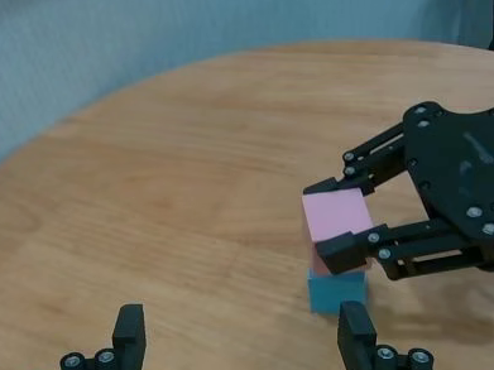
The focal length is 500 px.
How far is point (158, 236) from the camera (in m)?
0.359
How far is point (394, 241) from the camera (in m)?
0.214
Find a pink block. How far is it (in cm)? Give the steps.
Position in the image: (332, 214)
Opposite edges: (308, 235), (372, 226)
Span in pixels = √((372 − 308)² + (235 − 226)²) = 65 px
Actual span ≈ 3.0 cm
Distance from the camera = focal length × actual span ÷ span in pixels = 500 × 3.0 ÷ 65 = 23.1 cm
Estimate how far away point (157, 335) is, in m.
0.294
